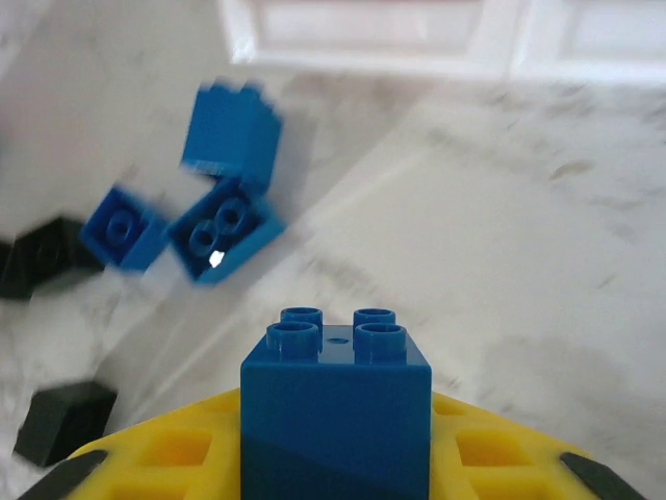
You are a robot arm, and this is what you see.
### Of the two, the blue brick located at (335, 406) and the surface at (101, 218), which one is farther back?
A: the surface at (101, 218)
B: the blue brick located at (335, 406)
A

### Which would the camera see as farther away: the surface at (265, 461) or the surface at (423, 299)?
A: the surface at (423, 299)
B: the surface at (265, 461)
A

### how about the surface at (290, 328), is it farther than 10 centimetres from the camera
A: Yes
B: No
B

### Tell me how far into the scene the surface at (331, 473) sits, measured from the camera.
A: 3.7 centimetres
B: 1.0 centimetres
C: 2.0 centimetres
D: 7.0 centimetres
D

